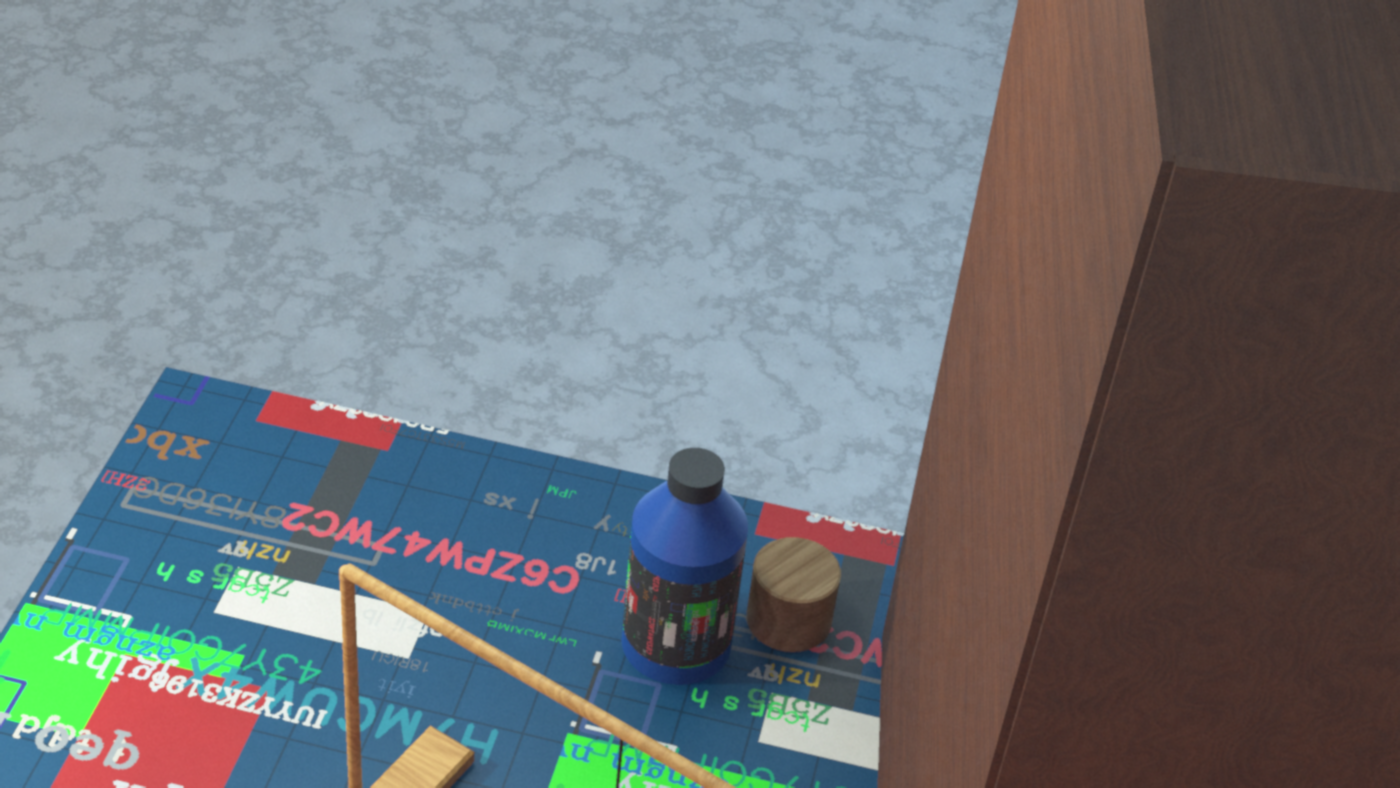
Prompt: Determine whether the cylinder located at column 793, row 594 is located at a distance greater than 2 m from the camera. True or false?
Response: False

Prompt: How far does the cylinder located at column 793, row 594 sit from the bottle located at column 684, row 572?
Response: Roughly 0.09 m

Prompt: Quick one: depth of the bottle located at column 684, row 572?
Response: Roughly 1.18 m

